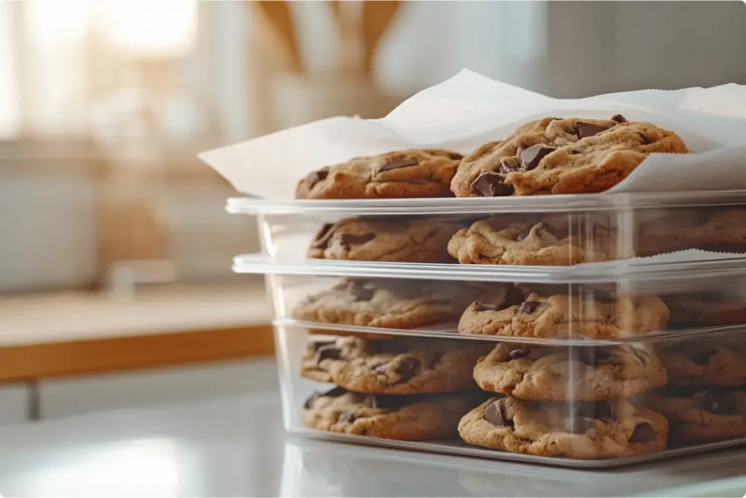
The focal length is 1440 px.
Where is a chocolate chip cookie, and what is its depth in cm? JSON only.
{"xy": [562, 157], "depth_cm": 55.9}
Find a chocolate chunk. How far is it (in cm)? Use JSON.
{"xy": [491, 185], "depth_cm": 57.0}
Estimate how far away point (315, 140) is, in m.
0.659
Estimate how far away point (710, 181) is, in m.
0.577
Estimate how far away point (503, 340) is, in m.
0.569
